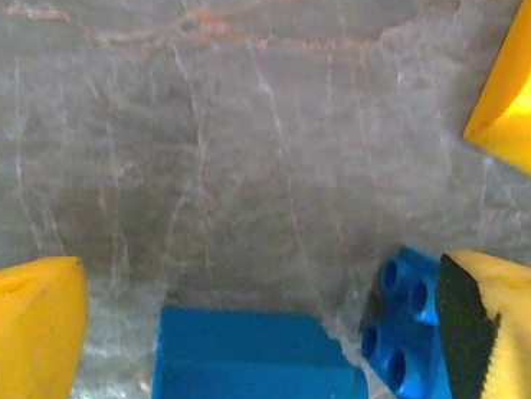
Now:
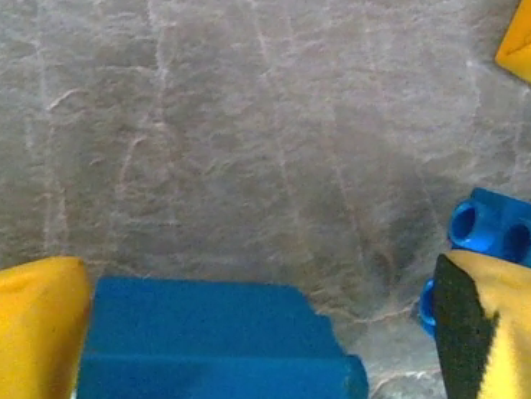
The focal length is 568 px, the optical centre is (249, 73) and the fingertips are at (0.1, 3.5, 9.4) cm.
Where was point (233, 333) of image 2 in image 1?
[261, 347]
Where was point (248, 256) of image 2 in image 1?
[268, 293]
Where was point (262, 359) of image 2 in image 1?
[279, 367]
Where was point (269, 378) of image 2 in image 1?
[284, 380]
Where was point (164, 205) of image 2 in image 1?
[203, 252]
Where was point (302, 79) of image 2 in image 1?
[309, 153]
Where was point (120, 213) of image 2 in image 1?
[169, 258]
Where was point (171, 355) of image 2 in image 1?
[215, 362]
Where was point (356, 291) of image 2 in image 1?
[352, 322]
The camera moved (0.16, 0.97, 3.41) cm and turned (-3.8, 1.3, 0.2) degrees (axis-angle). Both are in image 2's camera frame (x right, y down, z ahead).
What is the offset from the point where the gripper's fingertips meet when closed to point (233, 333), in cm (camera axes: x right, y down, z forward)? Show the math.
In image 1: (261, 347)
Lens distortion: small
Corrected for the turn = (261, 347) rotated by (3.8, -1.3, -0.2) degrees = (249, 302)
Shift in y = 302 - 333 = -31 px
Pixels from centre = 302 - 73 = 229 px
Depth = (focal length * move down - pixels from centre * move ahead) / shift = (568 * 0.97 - 229 * 3.41) / (-31) = (550.96 - 780.89) / (-31) = -229.93 / (-31) = 7.4 cm
Right of the camera = (x - centre x) * depth / focal length = (233 - 249) * 7.4 / 568 = -0.2 cm
Down from the camera = (y - centre y) * depth / focal length = (333 - 73) * 7.4 / 568 = 3.4 cm
From the fingertips = (right, down, depth) - fingertips = (-0.2, 3.4, 7.4) - (0.1, 3.5, 9.4) = (-0.3, -0.1, -2.0) cm
Would closing now pinch that exact spot? yes
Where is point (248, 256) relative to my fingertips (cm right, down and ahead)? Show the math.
In image 1: (268, 293)
Lens distortion: small
Corrected for the turn = (268, 293) rotated by (3.8, -1.3, -0.2) degrees = (255, 251)
Shift in x = 255 - 248 = 7 px, too small to triangulate
Depth by eye ~ 11.1 cm
Right of the camera = (x - centre x) * depth / focal length = (248 - 249) * 11.1 / 568 = 0.0 cm
Down from the camera = (y - centre y) * depth / focal length = (256 - 73) * 11.1 / 568 = 3.6 cm
From the fingertips = (right, down, depth) - fingertips = (0.0, 3.6, 11.1) - (0.1, 3.5, 9.4) = (-0.1, 0.1, 1.7) cm
Would closing now pinch that exact spot? no
